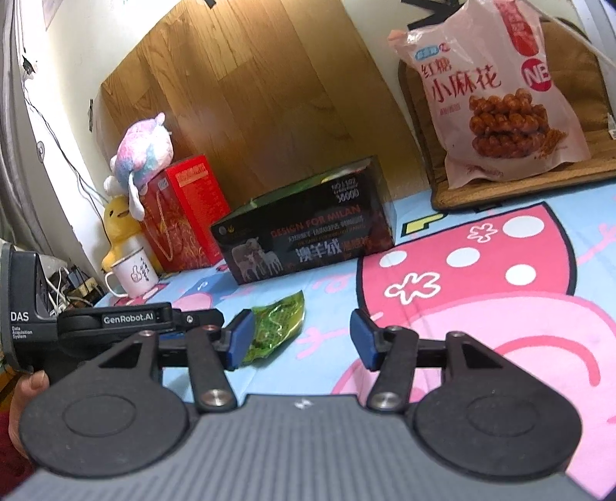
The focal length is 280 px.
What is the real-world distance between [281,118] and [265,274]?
10.63 inches

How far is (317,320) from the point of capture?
0.723 ft

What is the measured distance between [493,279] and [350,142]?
33.4 centimetres

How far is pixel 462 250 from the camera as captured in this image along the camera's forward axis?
8.32 inches

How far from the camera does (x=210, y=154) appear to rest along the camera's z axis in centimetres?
54.2

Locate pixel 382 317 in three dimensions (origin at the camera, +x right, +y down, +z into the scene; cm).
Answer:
(5.7, 4.8, 18.8)

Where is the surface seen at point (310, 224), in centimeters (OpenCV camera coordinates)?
(1.0, -2.3, 28.9)

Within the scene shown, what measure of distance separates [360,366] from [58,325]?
0.193 m

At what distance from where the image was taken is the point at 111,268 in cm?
51.0

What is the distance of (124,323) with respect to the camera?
15.9cm

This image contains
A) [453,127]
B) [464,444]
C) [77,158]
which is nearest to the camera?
[464,444]

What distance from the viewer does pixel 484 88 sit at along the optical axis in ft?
0.804

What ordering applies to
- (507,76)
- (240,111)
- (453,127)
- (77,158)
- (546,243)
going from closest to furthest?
1. (546,243)
2. (507,76)
3. (453,127)
4. (240,111)
5. (77,158)

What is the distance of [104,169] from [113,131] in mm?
159

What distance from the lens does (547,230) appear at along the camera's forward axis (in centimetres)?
17.0

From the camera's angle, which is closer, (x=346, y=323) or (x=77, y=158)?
(x=346, y=323)

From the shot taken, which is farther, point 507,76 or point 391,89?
point 391,89

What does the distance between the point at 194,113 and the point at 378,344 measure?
57.0 centimetres

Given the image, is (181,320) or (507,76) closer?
(181,320)

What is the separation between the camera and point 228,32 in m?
0.399

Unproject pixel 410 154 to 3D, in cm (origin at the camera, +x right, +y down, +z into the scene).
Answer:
(17.3, -14.6, 41.3)

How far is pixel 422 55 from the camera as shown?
0.283 metres

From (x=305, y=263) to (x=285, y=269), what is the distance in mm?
25
